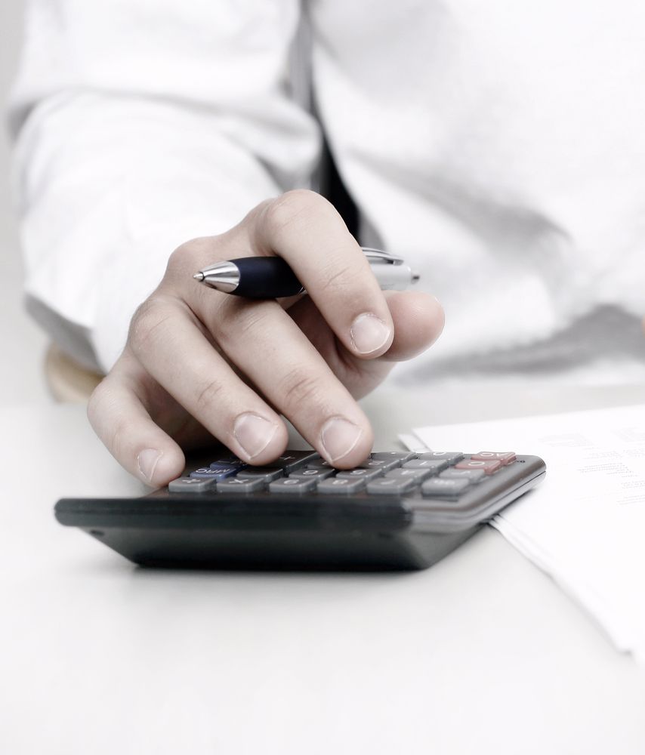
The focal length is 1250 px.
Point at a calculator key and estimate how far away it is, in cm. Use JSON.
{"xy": [391, 485], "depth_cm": 36.8}
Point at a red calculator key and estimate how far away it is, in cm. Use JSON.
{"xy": [479, 465], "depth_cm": 40.0}
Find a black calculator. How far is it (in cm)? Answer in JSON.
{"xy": [312, 511], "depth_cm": 35.2}
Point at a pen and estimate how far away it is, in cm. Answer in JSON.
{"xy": [285, 278], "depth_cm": 44.4}
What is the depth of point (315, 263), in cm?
43.2
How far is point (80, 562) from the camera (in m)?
0.397
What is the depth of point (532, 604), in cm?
34.8
